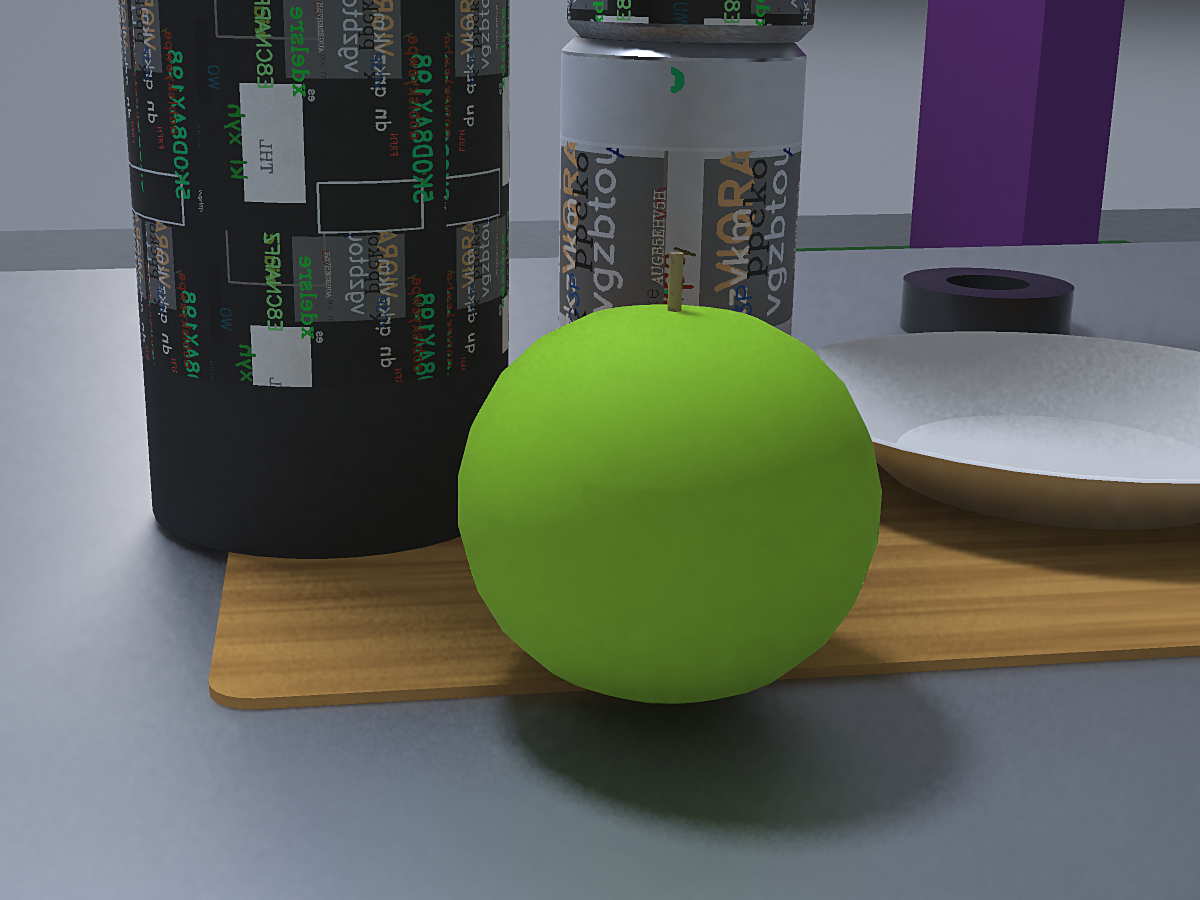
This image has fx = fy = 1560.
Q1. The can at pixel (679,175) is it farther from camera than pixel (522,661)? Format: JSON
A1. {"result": true}

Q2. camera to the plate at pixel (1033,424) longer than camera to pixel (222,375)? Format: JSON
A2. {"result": true}

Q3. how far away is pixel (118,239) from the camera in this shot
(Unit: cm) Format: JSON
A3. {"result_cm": 444.8}

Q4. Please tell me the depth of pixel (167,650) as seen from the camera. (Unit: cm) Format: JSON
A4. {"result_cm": 30.8}

